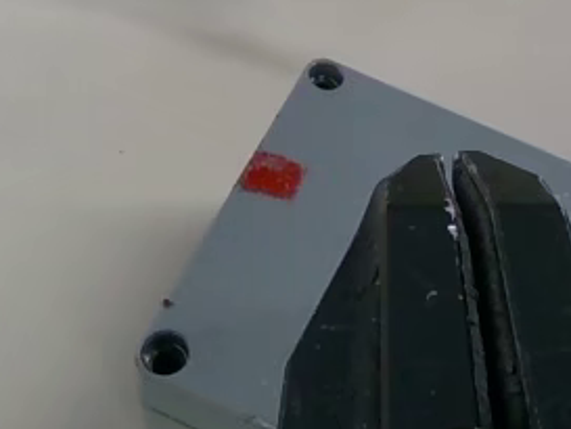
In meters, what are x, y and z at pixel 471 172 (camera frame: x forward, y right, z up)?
(0.079, 0.018, 0.004)

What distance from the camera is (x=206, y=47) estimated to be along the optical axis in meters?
0.225

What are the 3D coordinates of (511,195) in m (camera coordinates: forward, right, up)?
(0.075, 0.021, 0.002)

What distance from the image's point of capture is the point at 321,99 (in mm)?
165

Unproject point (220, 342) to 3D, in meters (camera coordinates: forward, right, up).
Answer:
(0.135, -0.010, -0.020)

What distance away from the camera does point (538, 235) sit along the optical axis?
7.0cm

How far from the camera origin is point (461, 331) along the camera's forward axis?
0.063 metres

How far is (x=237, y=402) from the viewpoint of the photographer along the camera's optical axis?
0.129 m

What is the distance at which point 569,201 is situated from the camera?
152 mm

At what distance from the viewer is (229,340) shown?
0.444 feet

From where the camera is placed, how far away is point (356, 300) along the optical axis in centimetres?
6.9

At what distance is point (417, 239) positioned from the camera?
0.229 feet
